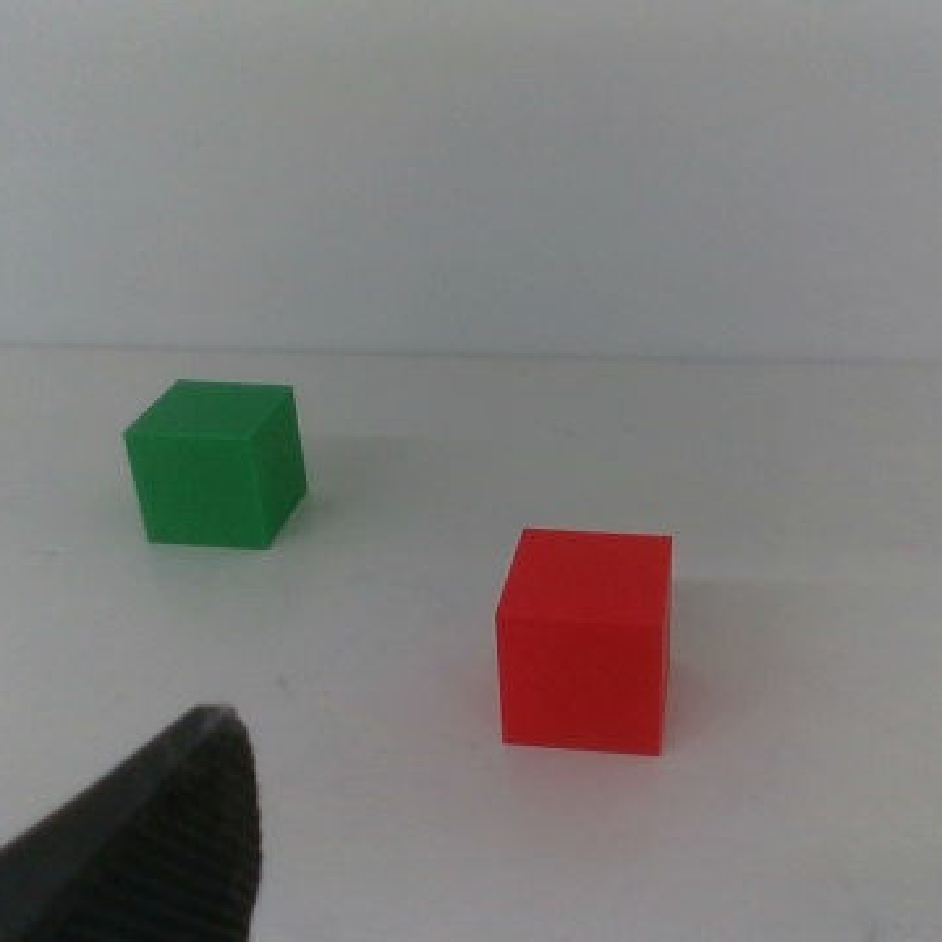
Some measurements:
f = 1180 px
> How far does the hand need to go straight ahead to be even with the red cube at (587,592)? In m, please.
0.222 meters
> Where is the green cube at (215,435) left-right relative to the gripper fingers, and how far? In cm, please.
left by 13.9 centimeters
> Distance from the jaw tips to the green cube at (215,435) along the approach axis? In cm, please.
33.2 centimeters
